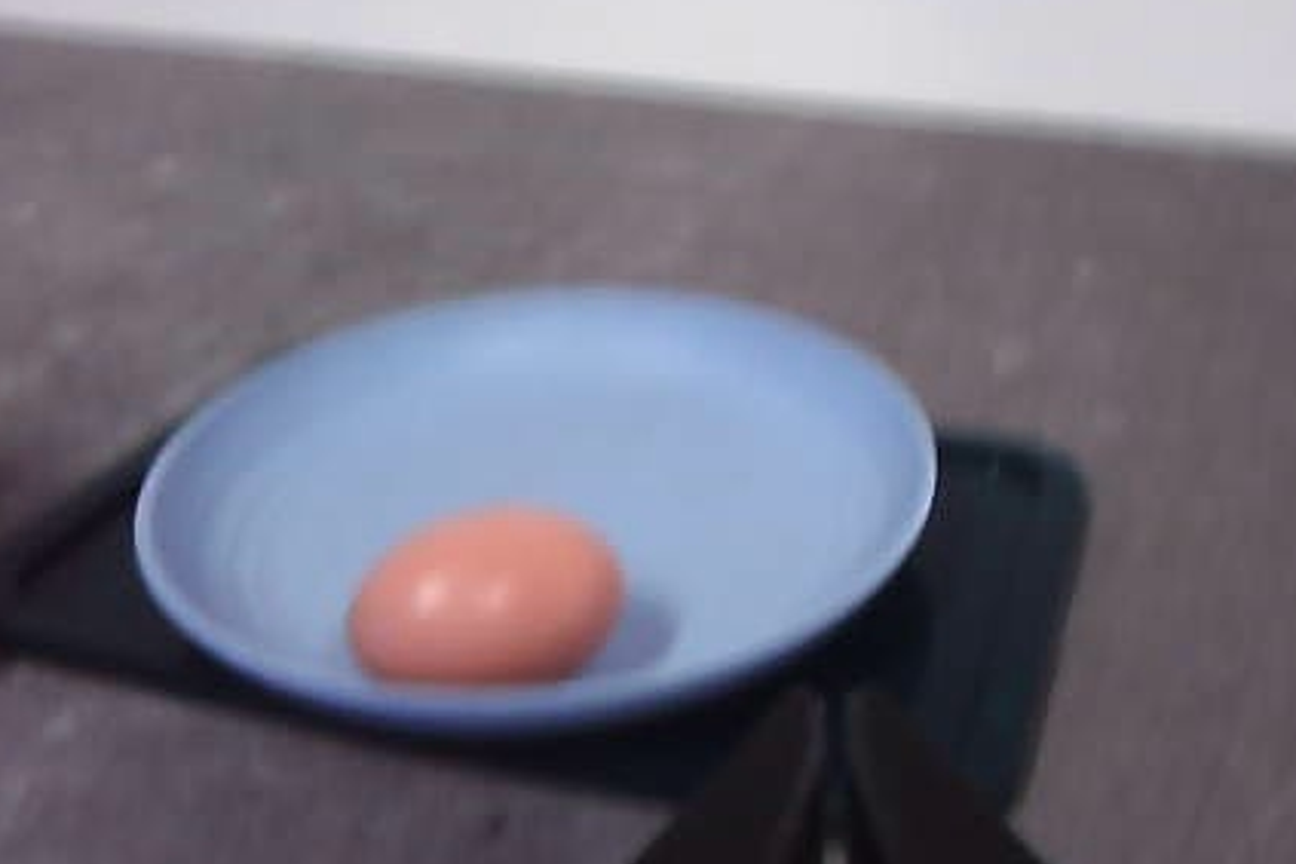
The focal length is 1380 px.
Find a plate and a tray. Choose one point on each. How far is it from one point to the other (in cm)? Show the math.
Plate: at (752, 461), depth ≈ 39.7 cm
Tray: at (963, 629), depth ≈ 34.5 cm
Difference across the image ≈ 6.8 cm
Depth difference = 39.7 − 34.5 = 5.2 cm
Total distance = √(difference across the image² + depth difference²) = √(6.8² + 5.2²) = 8.6 cm
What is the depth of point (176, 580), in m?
0.32
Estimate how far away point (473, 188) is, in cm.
62.2
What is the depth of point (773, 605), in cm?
34.3
